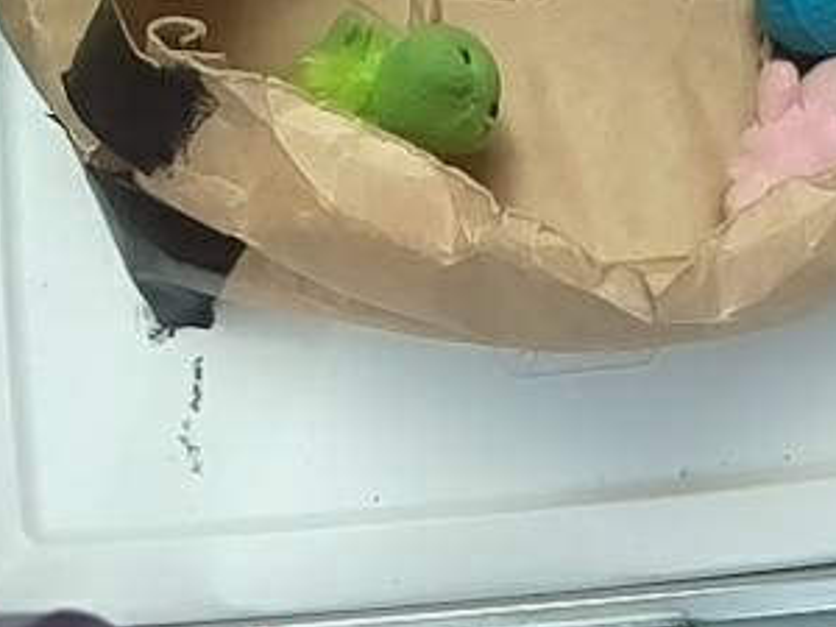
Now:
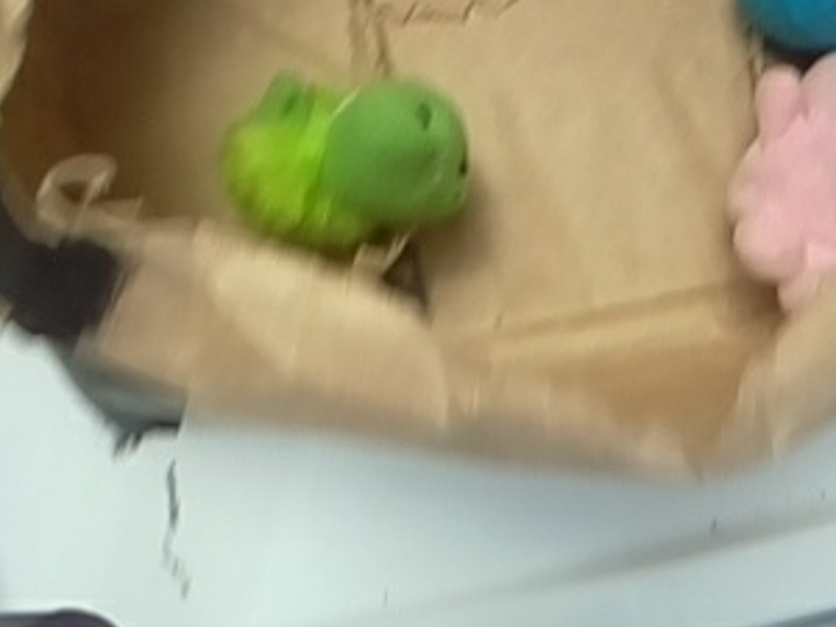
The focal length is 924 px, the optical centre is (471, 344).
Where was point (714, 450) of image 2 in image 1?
[669, 298]
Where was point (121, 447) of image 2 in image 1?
[157, 334]
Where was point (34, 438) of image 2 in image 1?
[82, 319]
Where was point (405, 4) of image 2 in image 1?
out of view
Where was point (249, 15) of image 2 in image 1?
out of view
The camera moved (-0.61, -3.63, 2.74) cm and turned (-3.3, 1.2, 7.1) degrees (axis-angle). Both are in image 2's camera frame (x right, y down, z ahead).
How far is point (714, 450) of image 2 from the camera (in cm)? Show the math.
Match in image 1: (669, 298)
Lens distortion: small
With the camera's turn undone = (669, 298) rotated by (3.3, -1.2, -7.1) degrees = (639, 222)
Shift in y = 222 - 450 = -228 px
Pixels from centre = 222 - 344 = -122 px
Depth = (focal length * move down - pixels from centre * move ahead) / shift = (924 * (-3.63) - (-122) * 2.74) / (-228) = (-3354.12 - (-334.28)) / (-228) = -3019.84 / (-228) = 13.2 cm
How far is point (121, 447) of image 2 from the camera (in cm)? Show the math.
Match in image 1: (157, 334)
Lens distortion: small
With the camera's turn undone = (157, 334) rotated by (3.3, -1.2, -7.1) degrees = (133, 321)
Shift in y = 321 - 447 = -126 px
Pixels from centre = 321 - 344 = -23 px
Depth = (focal length * move down - pixels from centre * move ahead) / shift = (924 * (-3.63) - (-23) * 2.74) / (-126) = (-3354.12 - (-63.02)) / (-126) = -3291.1 / (-126) = 26.1 cm
